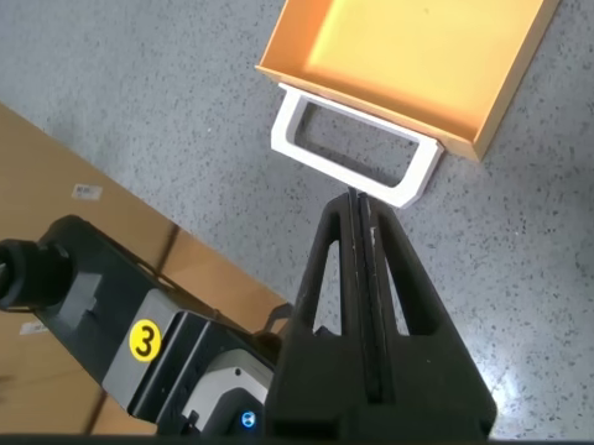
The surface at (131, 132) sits 51.0 centimeters from the camera.
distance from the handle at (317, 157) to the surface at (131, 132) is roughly 28.3 centimeters
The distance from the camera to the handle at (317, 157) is 34.2 centimeters.
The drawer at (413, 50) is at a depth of 34.2 centimeters.
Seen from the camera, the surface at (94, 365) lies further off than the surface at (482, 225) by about 21.7 centimeters.
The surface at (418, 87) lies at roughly 33.7 centimeters from the camera.
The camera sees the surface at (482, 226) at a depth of 30.2 centimeters.
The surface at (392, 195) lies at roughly 30.7 centimeters from the camera.
